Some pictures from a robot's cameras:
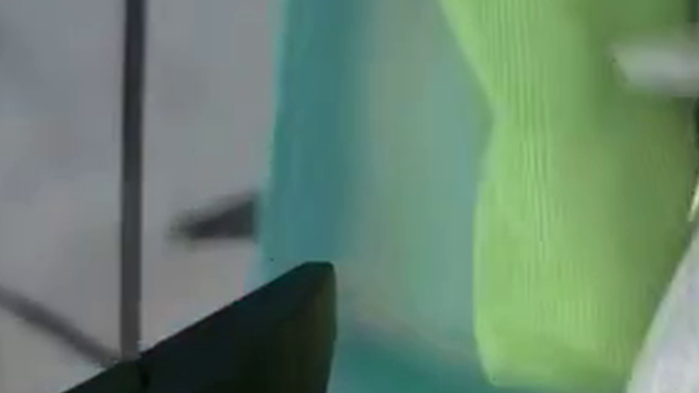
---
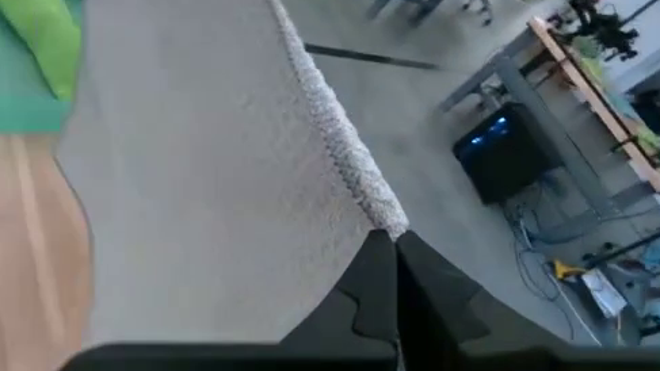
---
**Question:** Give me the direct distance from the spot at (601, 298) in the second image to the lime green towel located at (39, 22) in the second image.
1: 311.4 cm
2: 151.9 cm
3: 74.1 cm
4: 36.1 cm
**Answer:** 1

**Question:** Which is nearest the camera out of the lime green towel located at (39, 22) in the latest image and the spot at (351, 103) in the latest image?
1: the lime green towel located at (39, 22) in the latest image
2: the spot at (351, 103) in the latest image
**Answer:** 1

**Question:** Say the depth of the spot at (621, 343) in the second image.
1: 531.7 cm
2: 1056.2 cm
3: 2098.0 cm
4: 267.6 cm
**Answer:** 4

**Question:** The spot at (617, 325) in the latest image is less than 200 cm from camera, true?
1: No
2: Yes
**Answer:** 1

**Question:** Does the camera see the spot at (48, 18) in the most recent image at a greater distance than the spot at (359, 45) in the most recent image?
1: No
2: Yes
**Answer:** 1

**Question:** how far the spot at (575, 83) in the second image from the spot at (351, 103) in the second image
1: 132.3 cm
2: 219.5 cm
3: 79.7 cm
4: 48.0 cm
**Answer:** 1

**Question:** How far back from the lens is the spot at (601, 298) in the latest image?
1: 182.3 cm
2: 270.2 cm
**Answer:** 2

